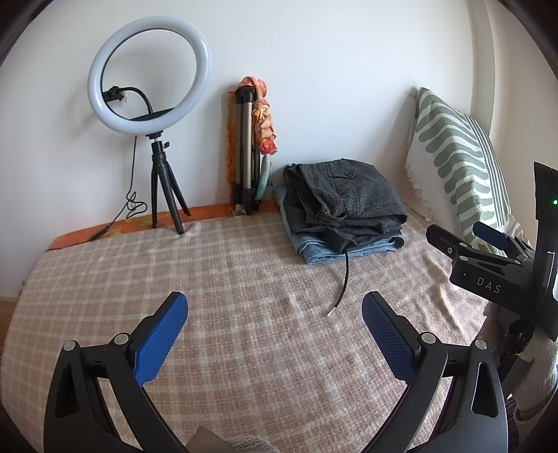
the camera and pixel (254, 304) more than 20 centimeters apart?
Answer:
yep
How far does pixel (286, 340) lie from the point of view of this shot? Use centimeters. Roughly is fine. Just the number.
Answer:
25
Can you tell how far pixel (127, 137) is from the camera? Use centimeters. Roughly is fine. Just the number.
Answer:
37
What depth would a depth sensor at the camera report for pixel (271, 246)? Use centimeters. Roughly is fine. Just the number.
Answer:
40
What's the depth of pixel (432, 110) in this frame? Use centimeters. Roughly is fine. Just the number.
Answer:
44
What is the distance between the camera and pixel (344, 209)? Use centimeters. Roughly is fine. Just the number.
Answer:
35
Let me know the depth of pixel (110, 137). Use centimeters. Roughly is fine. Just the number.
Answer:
35
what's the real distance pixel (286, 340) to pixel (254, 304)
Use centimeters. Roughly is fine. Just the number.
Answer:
7
